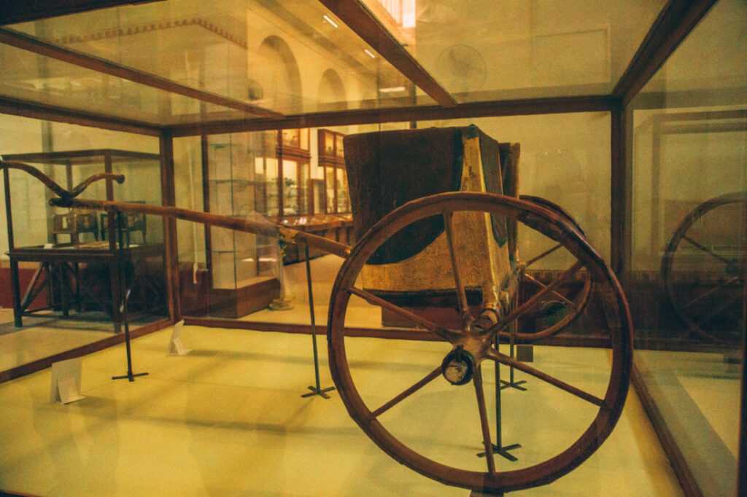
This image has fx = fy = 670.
Edge to edge, how wide is the brown wooden post at (170, 224) (metres)? Reply in plain English. It's about 0.07 m across.
Longest side of the metal display stand at (123, 304) — how long (metres)? Reply in plain English. close to 1.14 m
How long is the brown wooden post at (170, 224) physically (metres)? Reply in plain English. It's about 1.26 m long.
